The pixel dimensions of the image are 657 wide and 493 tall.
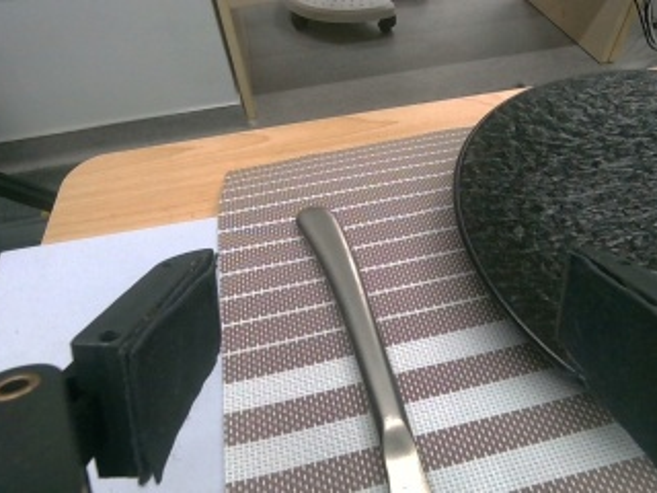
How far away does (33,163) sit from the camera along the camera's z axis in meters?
1.252

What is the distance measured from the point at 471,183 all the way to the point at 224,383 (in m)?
0.127

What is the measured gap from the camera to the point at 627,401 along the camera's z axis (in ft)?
0.252

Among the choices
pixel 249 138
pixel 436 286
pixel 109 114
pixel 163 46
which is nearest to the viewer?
pixel 436 286

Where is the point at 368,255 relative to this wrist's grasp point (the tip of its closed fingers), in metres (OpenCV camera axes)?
(0.004, -0.003, 0.083)

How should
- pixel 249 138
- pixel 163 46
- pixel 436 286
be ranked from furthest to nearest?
pixel 163 46 > pixel 249 138 > pixel 436 286

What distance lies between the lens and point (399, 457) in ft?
0.461

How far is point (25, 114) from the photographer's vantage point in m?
1.190

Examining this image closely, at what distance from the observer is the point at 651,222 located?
18.4 cm

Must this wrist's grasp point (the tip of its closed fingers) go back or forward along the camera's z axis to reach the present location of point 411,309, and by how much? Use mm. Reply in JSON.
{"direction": "forward", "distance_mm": 63}

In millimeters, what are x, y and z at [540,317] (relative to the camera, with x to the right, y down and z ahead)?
(71, 24, 146)

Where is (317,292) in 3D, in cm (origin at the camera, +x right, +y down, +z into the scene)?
(-0.5, 1.9, 18.6)

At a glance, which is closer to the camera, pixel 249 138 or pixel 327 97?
pixel 249 138

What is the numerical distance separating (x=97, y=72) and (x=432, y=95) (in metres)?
0.920

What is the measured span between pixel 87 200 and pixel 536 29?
1.734m

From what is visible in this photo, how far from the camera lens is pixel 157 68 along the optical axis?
1160 millimetres

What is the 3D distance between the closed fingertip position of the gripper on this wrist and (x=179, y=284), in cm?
5.1

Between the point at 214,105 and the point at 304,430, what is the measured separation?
4.107 ft

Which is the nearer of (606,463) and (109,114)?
(606,463)

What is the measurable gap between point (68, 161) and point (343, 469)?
4.496ft

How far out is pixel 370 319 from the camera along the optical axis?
171 millimetres

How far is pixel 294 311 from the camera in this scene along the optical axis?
180 millimetres

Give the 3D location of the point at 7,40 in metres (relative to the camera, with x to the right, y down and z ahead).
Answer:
(-0.742, -0.477, 1.048)

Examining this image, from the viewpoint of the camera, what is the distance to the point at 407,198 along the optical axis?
217 mm

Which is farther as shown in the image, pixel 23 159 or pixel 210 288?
pixel 23 159

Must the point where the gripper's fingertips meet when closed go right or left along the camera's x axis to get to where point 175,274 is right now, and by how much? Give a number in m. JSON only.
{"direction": "left", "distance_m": 0.043}

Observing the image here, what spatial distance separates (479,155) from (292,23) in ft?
5.709
